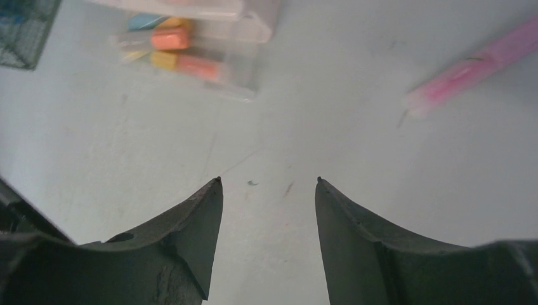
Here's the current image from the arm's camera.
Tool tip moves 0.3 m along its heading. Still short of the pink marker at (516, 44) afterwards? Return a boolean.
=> False
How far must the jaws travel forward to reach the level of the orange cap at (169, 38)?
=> 0.226 m
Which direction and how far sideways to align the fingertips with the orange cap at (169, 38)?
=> Left by 0.118 m
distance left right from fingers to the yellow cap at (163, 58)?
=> Left by 0.133 m
